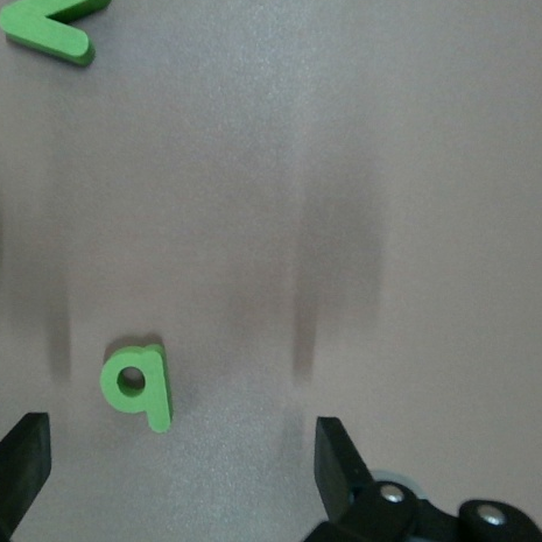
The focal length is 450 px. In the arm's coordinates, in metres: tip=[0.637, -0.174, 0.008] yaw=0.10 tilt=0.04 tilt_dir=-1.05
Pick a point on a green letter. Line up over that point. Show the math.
Green letter: pixel (139, 382)
Going straight down, the gripper lands at: (185, 418)
Gap right in the image ≈ -0.018 m
Gap up in the image ≈ 0.015 m
Image right, in the arm's axes = (cos(yaw), sin(yaw)) = (cos(0.10), sin(0.10)) = (0.995, 0.100)
Image up, in the arm's axes = (-sin(yaw), cos(yaw)) = (-0.100, 0.995)
Move = gap right * image right + gap up * image up = -0.018 * (0.995, 0.100) + 0.015 * (-0.100, 0.995) = (-0.019, 0.013) m
New position = tip + move = (0.637, -0.174) + (-0.019, 0.013) = (0.618, -0.161) m
Length of the move = sqrt((-0.019)^2 + 0.013^2) = 0.023 m
Lined up before the move (within 0.02 m)? 0.023 >= 0.02, so no
